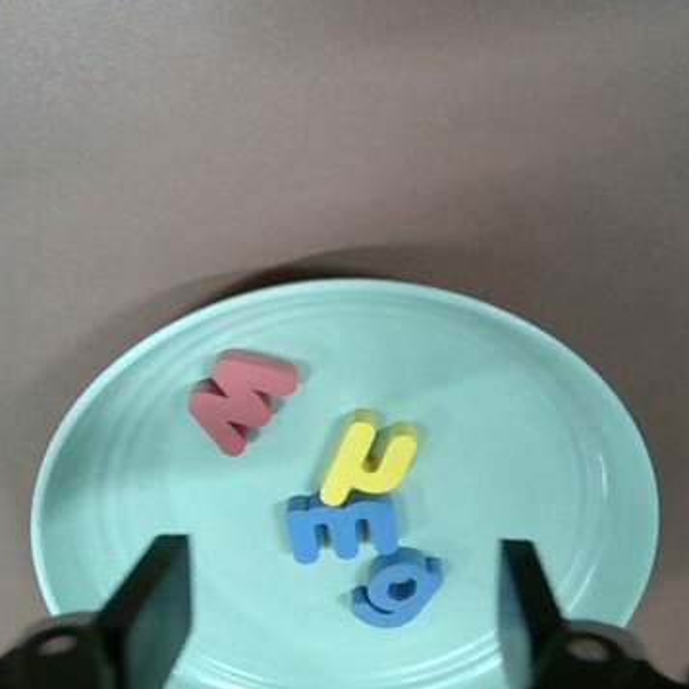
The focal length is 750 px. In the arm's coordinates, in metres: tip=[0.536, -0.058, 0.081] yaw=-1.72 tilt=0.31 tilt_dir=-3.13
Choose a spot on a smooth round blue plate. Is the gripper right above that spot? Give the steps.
Smooth round blue plate: at (533, 456)
Where the gripper would land: (345, 403)
Gap right in the image ≈ 0.062 m
Gap up in the image ≈ -0.022 m
Image right, in the arm's axes = (cos(yaw), sin(yaw)) = (cos(-1.72), sin(-1.72)) = (-0.149, -0.989)
Image up, in the arm's axes = (-sin(yaw), cos(yaw)) = (0.989, -0.149)
Move = gap right × image right + gap up × image up = 0.062 × (-0.149, -0.989) + (-0.022) × (0.989, -0.149) = (-0.031, -0.058) m
Target = tip + move = (0.536, -0.058) + (-0.031, -0.058) = (0.505, -0.116) m
Distance to move = √((-0.031)² + (-0.058)²) = 0.066 m
Lined up (within 0.02 m)? 0.066 ≥ 0.02, so no
